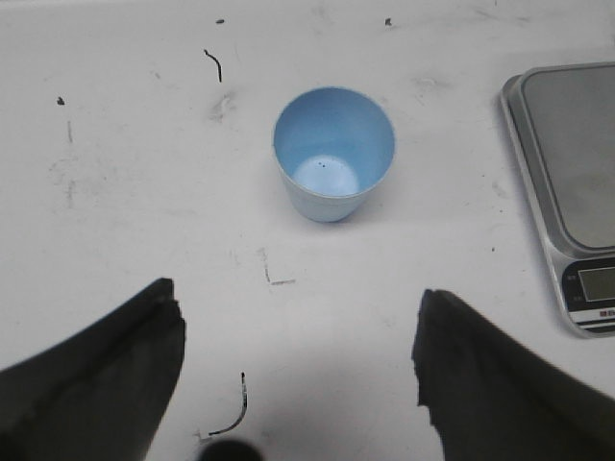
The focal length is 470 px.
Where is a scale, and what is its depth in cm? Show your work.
Location: (558, 108)
Edges: (557, 66), (557, 300)
Size in pixels = 300 - 66 = 234 px
True size ≈ 17.5 cm
Distance from the camera = focal length · true size / size in pixels = 470 · 17.5 / 234 = 35.1 cm
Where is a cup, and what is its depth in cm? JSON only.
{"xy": [333, 138], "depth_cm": 34.6}
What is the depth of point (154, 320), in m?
0.10
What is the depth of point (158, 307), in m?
0.10
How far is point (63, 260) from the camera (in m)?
0.34
